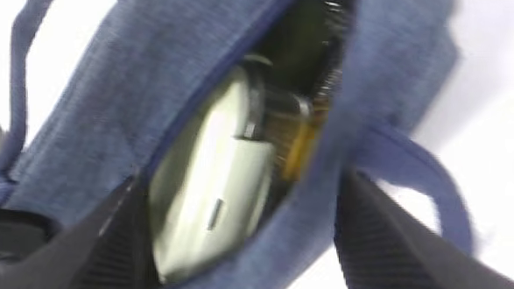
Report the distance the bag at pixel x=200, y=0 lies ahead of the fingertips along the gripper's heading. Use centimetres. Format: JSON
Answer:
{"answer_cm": 6.9}
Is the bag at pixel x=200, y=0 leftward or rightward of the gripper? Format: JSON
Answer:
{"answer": "left"}
